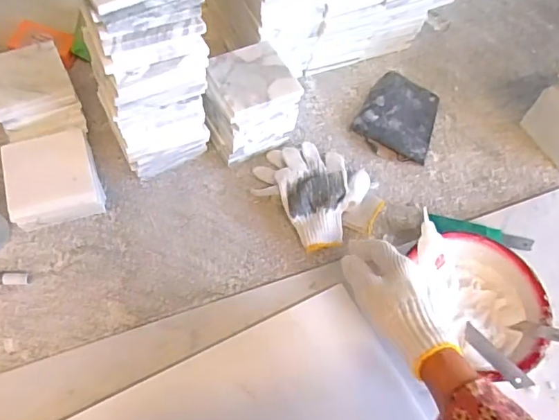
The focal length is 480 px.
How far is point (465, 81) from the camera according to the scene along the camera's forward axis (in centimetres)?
85.3

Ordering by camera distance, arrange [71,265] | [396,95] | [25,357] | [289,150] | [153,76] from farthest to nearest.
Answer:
[396,95], [289,150], [71,265], [25,357], [153,76]

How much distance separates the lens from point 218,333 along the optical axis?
0.57 meters

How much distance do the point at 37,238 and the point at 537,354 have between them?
61.7 centimetres

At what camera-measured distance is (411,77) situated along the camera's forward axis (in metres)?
0.84

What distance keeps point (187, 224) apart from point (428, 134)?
403 mm

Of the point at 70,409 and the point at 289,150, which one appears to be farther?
the point at 289,150

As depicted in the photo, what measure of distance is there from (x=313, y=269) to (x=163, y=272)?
7.52 inches

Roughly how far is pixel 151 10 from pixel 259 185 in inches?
11.90

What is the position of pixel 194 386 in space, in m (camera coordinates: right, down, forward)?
(-0.090, 0.185, 0.502)

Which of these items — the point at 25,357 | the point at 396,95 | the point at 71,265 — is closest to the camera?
the point at 25,357

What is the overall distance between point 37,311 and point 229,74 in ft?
1.25

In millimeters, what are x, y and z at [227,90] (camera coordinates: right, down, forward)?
(-66, -152, 615)

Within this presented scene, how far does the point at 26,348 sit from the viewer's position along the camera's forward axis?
0.55m

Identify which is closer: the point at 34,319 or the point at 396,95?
the point at 34,319

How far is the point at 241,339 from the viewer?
1.767ft

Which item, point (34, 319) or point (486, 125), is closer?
point (34, 319)

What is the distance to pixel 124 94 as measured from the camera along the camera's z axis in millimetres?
477

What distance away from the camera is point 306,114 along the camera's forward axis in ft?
2.54

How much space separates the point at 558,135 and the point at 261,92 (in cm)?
44.5

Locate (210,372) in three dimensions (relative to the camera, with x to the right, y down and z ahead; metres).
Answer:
(-0.073, 0.172, 0.510)

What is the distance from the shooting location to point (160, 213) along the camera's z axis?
0.65 meters

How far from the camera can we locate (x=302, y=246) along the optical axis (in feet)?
2.10
